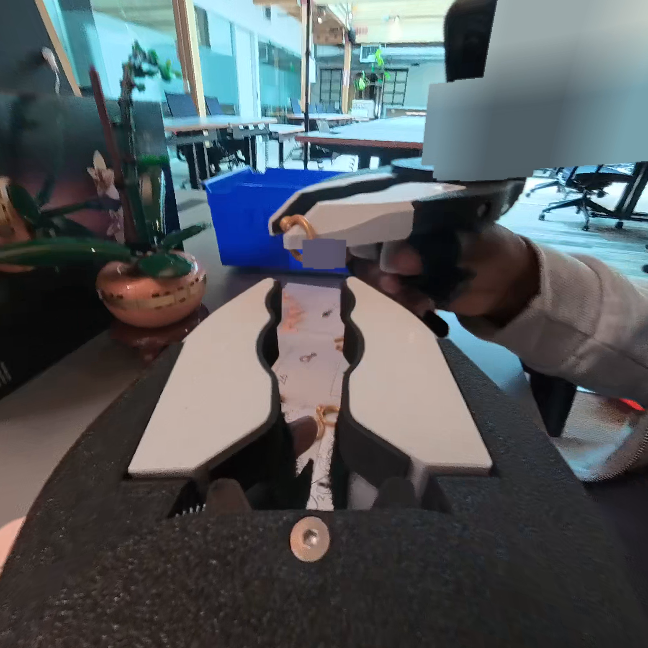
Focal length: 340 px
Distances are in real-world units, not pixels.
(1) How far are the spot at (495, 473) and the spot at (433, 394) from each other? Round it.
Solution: 0.02m
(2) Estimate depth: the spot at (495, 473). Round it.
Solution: 0.06m
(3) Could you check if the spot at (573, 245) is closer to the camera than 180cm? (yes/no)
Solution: no
